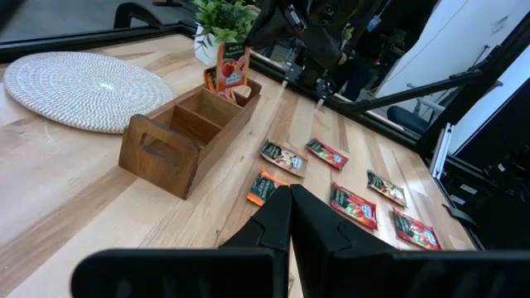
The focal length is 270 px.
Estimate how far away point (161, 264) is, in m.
0.034
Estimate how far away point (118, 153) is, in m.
0.287
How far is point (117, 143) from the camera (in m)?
0.297
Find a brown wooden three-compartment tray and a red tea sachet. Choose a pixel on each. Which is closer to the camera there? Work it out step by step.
Brown wooden three-compartment tray: at (179, 137), depth ≈ 24.5 cm
Red tea sachet: at (349, 203), depth ≈ 39.1 cm
Comparison: 24.5 < 39.1
Closer to the camera: brown wooden three-compartment tray
